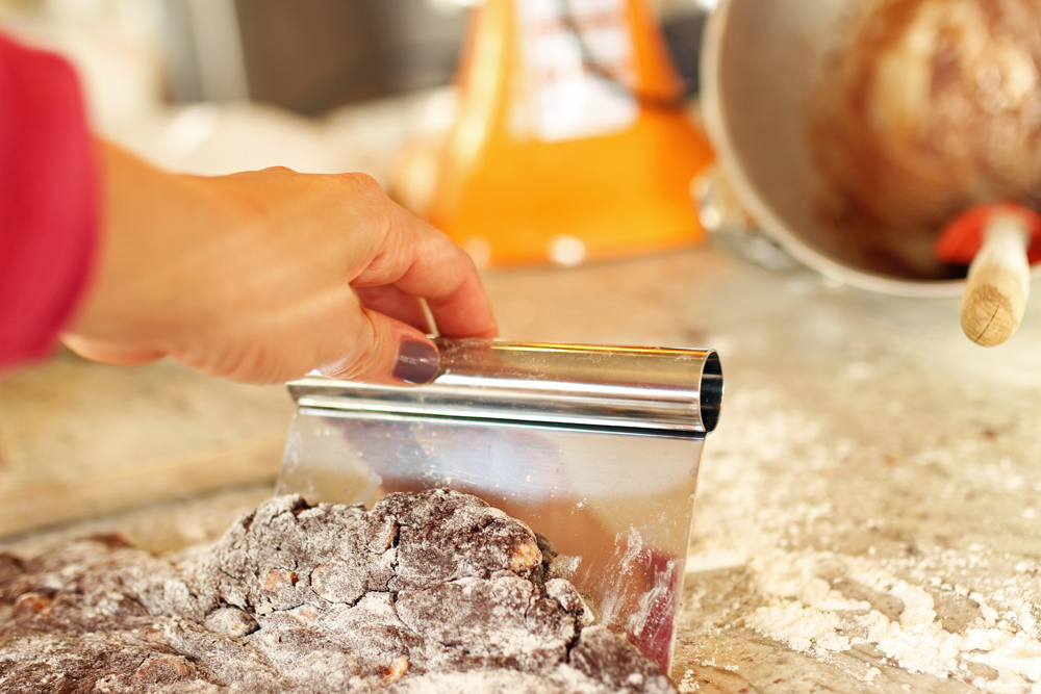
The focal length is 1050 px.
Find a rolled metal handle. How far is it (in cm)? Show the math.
Location: (549, 386)
Opposite edges: (289, 386), (720, 386)
Size in the image = 720 - 289 = 431 px
Actual size ≈ 14.7 cm
Distance from the camera = focal length * actual size / size in the image = 1050 * 14.7 / 431 = 35.8 cm
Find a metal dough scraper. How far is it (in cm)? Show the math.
Location: (537, 455)
Opposite edges: (290, 392), (693, 489)
Size in the image = sqrt((693 - 290)^2 + (489 - 392)^2) = 415 px
Actual size ≈ 14.1 cm
Distance from the camera = focal length * actual size / size in the image = 1050 * 14.1 / 415 = 35.7 cm
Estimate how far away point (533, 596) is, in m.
0.32
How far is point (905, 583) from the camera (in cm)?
35.9
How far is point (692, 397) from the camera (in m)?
0.34
